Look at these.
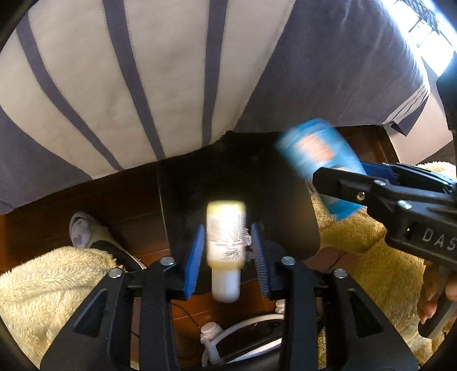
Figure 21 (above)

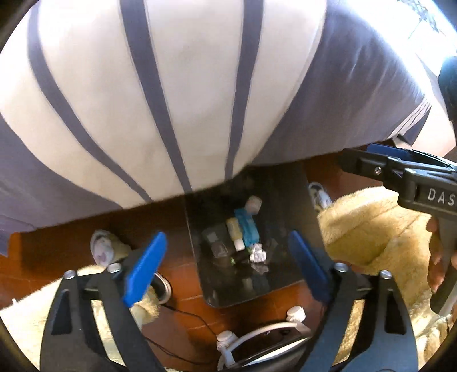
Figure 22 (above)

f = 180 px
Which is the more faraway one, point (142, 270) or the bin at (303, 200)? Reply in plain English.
Probably the bin at (303, 200).
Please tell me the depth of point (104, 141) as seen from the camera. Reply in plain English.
Its depth is about 10.0 cm.
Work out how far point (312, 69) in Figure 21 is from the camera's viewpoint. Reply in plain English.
Somewhere near 11.9 cm.
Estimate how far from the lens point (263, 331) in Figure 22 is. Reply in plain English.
Maybe 31.1 cm.
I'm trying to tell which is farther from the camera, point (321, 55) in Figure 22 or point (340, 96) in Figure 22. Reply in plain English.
Point (340, 96) in Figure 22, by depth.
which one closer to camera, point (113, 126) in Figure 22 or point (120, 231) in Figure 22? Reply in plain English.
Looks like point (113, 126) in Figure 22.
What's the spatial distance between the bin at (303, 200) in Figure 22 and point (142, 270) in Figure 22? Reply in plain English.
The distance is about 25.2 cm.
